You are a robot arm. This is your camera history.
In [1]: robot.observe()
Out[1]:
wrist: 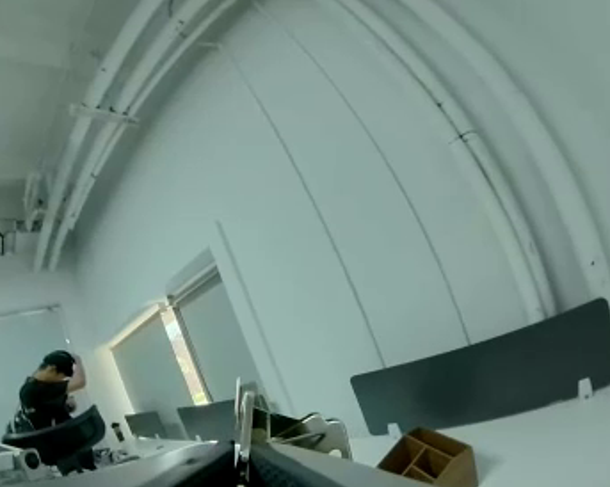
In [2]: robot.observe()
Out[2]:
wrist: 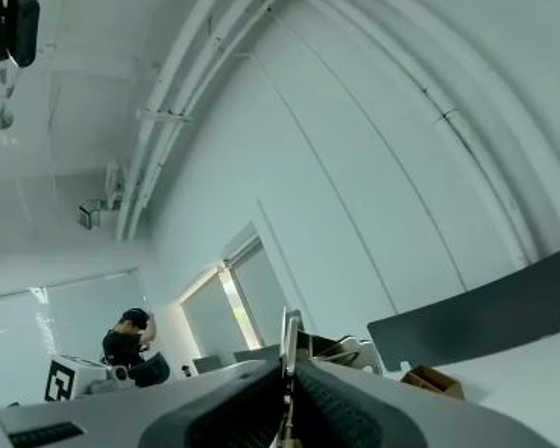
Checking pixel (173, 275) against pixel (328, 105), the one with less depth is pixel (328, 105).
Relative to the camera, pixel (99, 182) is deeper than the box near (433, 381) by 2.338 m.
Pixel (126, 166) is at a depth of 2.160 m.
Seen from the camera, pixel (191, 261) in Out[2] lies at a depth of 2.150 m.
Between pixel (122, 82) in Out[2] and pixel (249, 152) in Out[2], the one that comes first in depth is pixel (249, 152) in Out[2].
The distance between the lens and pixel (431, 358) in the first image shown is 0.757 m.
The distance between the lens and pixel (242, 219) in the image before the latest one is 1.251 m.
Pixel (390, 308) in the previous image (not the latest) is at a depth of 0.951 m.
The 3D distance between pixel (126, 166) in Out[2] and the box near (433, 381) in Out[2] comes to 2.859 m.
